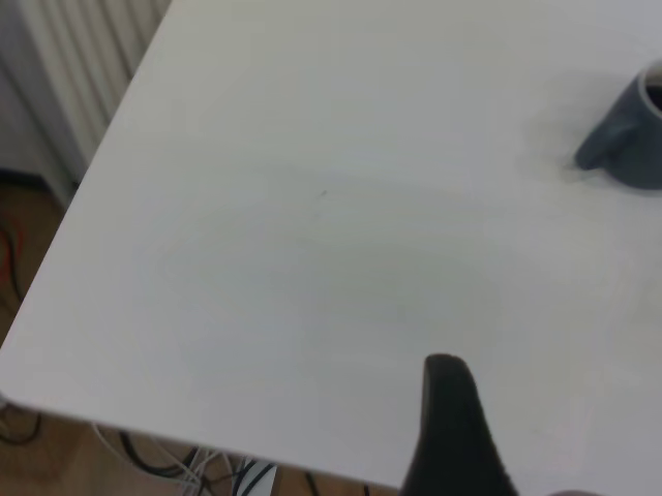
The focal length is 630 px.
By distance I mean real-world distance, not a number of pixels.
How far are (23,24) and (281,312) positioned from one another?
769mm

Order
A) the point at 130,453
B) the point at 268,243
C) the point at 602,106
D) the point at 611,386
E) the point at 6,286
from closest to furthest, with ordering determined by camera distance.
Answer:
the point at 611,386
the point at 268,243
the point at 602,106
the point at 130,453
the point at 6,286

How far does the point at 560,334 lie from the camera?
0.52 meters

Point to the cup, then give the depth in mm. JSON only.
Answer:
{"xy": [633, 138], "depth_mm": 534}

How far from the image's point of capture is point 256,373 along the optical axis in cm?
51.1

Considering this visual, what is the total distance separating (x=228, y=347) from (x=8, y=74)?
105.8cm

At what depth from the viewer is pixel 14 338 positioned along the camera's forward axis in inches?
20.81

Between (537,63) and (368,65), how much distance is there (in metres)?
0.17

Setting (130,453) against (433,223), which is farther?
(130,453)

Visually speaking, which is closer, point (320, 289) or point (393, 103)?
point (320, 289)

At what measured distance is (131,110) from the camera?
0.64 metres

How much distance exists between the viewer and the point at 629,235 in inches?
22.10

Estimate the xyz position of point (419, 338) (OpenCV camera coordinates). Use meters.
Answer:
(0.067, 0.069, 0.522)

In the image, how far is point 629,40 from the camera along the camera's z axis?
0.67 metres

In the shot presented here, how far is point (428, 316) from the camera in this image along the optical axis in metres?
0.53

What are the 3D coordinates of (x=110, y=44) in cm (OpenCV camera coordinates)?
(-39.6, -36.7, 111.2)

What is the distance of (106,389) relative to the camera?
508mm

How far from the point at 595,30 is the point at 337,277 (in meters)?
0.39
